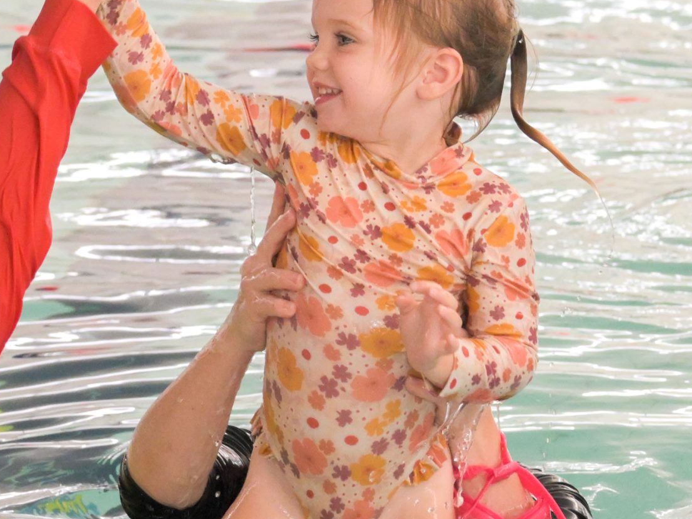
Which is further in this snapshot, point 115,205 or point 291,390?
point 115,205

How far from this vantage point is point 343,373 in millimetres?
5353

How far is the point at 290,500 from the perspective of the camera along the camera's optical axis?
546 centimetres

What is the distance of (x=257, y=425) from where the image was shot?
5766mm

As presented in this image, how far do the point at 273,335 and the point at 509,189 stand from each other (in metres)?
0.44

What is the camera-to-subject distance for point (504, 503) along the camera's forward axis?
17.9 feet

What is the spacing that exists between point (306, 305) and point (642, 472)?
6.98 ft

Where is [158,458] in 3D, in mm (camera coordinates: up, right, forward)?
(-300, -284, 5502)

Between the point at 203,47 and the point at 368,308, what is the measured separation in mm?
7409

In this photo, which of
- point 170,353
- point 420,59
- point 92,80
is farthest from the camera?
point 92,80

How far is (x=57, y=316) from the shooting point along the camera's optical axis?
29.1ft

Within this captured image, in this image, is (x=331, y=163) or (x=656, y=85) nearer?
(x=331, y=163)

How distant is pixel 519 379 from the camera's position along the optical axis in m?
4.94

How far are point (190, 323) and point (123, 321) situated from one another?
0.17m

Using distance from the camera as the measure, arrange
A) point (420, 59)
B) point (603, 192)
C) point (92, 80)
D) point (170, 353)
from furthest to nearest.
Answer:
point (92, 80), point (603, 192), point (170, 353), point (420, 59)

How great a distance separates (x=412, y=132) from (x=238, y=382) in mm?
462

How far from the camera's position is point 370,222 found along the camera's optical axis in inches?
210

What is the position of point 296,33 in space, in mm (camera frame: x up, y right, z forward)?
(805, -177, 12971)

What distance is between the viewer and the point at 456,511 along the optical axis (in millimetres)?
5446

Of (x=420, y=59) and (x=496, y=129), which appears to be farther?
(x=496, y=129)

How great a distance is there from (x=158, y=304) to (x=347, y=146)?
357cm

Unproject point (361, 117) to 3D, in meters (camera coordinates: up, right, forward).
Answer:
(0.20, 0.02, 5.24)

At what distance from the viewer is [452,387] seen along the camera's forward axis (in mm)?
4870
